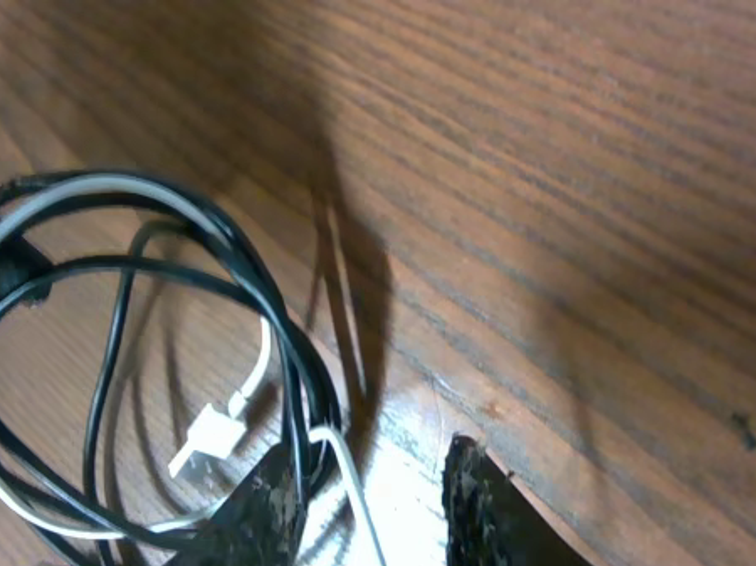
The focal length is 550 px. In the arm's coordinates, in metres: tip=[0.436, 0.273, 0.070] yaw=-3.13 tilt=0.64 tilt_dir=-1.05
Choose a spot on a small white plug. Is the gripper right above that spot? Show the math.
Small white plug: pixel (212, 432)
Spot straight below the gripper: (445, 443)
Offset right in the picture ≈ -0.080 m
Offset up in the picture ≈ -0.001 m
Picture right, in the arm's axes = (cos(yaw), sin(yaw)) = (cos(-3.13), sin(-3.13)) = (-1.000, -0.012)
Picture up, in the arm's axes = (-sin(yaw), cos(yaw)) = (0.012, -1.000)
Move = offset right * picture right + offset up * picture up = -0.080 * (-1.000, -0.012) + (-0.001) * (0.012, -1.000) = (0.080, 0.002) m
Target = tip + move = (0.436, 0.273) + (0.080, 0.002) = (0.516, 0.275) m
Length of the move = sqrt(0.080^2 + 0.002^2) = 0.080 m
Lined up (within 0.02 m)? 0.080 >= 0.02, so no
